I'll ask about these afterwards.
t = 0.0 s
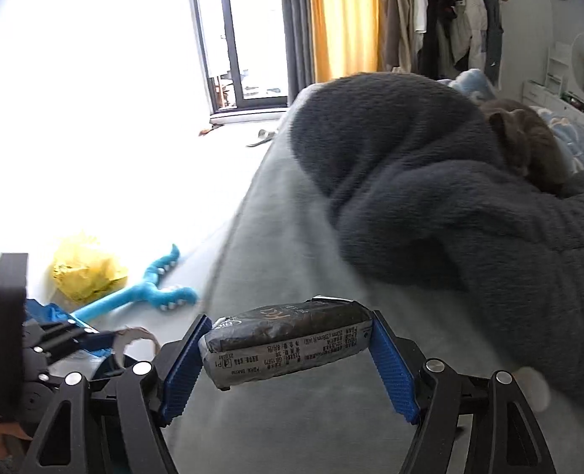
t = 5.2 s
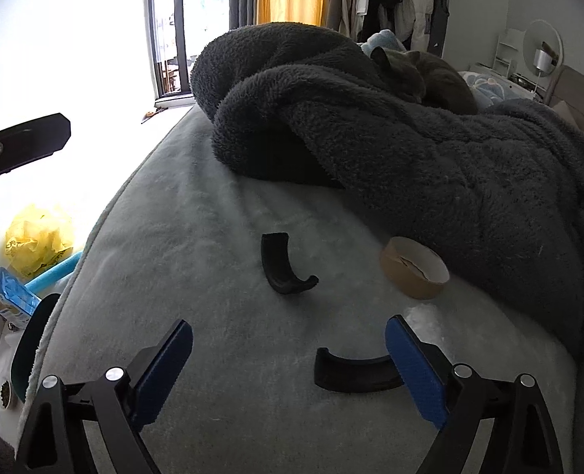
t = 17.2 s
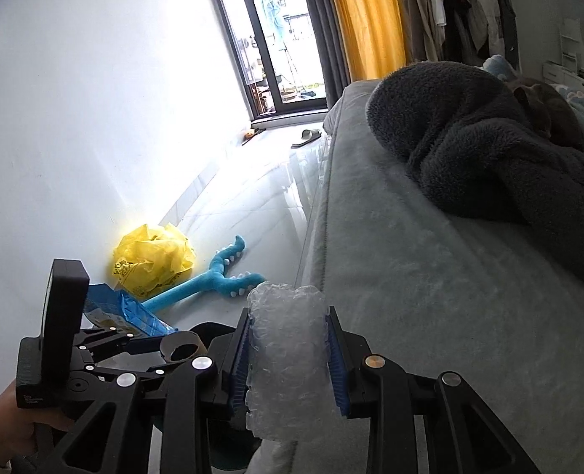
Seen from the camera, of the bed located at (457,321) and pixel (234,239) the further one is pixel (234,239).
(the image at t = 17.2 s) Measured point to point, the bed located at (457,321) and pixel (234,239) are 95.1 centimetres apart.
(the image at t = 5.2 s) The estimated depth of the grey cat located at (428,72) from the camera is 34.1 centimetres.
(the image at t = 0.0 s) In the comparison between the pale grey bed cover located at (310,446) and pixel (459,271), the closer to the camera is the pale grey bed cover located at (310,446).
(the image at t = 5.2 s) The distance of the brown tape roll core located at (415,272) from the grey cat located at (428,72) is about 39.1 centimetres.
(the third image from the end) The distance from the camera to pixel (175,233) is 98.8 centimetres.
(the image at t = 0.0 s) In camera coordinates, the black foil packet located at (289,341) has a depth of 8.8 centimetres.
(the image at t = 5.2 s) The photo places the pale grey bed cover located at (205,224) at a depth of 20.8 centimetres.
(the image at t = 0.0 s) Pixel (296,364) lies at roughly 8.9 centimetres from the camera.
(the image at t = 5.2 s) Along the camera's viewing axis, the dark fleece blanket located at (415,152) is 19.0 centimetres out.
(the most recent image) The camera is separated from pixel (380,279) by 22.1 centimetres.
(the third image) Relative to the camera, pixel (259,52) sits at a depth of 177.5 centimetres.
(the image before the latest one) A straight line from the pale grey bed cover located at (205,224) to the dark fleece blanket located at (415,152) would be 18.6 centimetres long.
